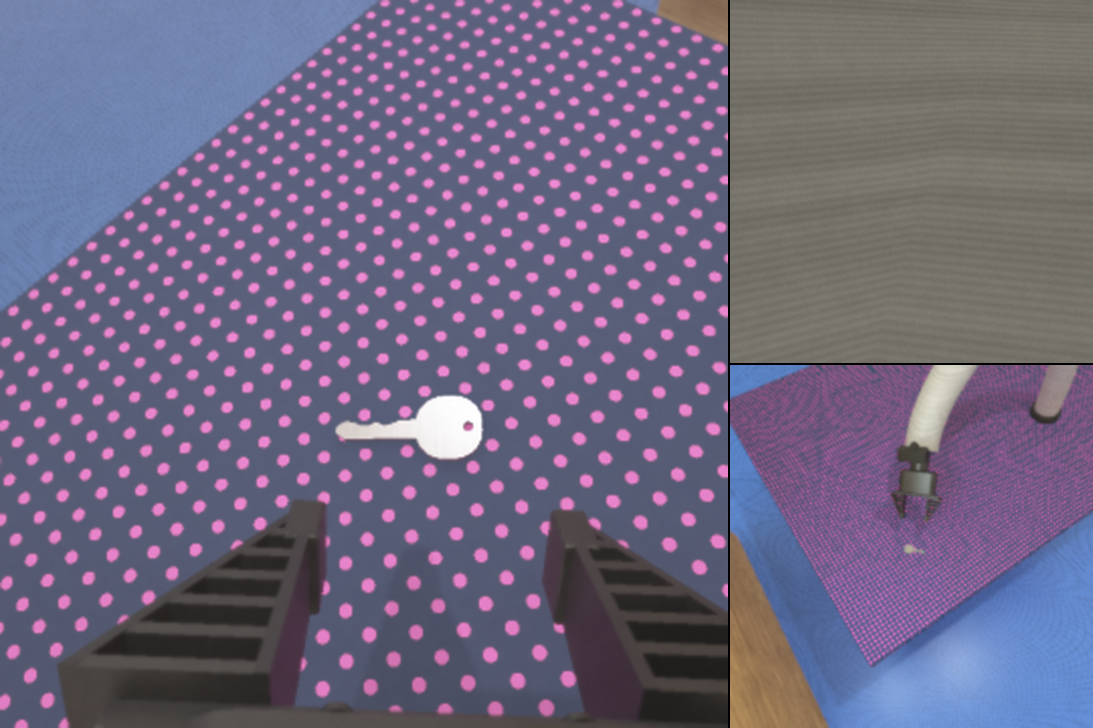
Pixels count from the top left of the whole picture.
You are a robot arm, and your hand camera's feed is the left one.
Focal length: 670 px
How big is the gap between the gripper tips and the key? 8 centimeters
